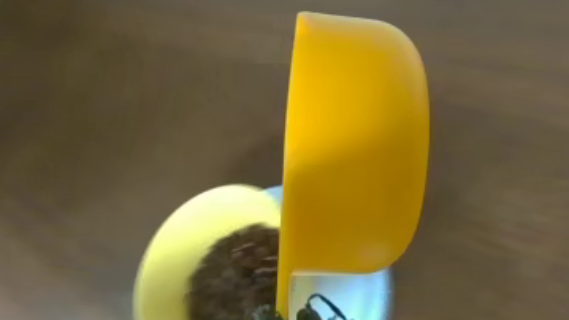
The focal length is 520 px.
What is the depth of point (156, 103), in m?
0.562
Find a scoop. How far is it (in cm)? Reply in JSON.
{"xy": [357, 108], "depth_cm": 10.1}
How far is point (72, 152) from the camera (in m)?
0.590
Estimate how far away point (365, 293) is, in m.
0.319
